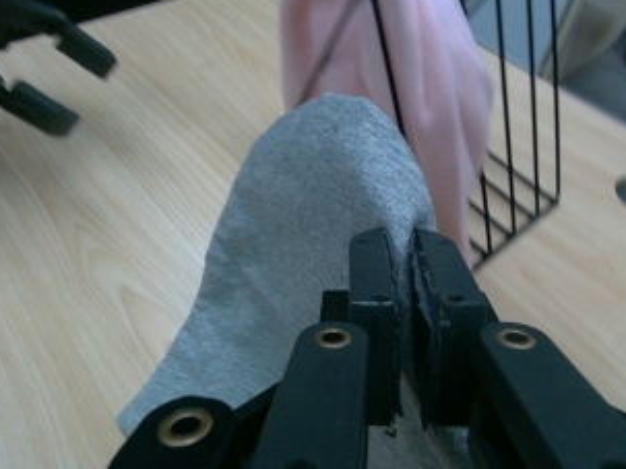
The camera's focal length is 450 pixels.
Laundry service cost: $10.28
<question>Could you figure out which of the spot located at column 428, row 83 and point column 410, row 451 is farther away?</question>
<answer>The spot located at column 428, row 83</answer>
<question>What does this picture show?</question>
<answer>A black robotic gripper holds a piece of grey fabric above a light wooden surface, with pink fabric draped over a black wire frame behind it.</answer>
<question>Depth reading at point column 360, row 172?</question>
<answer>0.125 m</answer>
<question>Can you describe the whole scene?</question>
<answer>A dark gripper in the foreground pinches a grey cloth item over a pale wood-grain surface. Behind it, a pink cloth hangs on a black wire basket or rack. Part of another black mechanical device is visible at the upper left.</answer>
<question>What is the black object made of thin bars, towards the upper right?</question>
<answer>It is a wire basket or rack.</answer>
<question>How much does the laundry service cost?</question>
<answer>$10.28</answer>
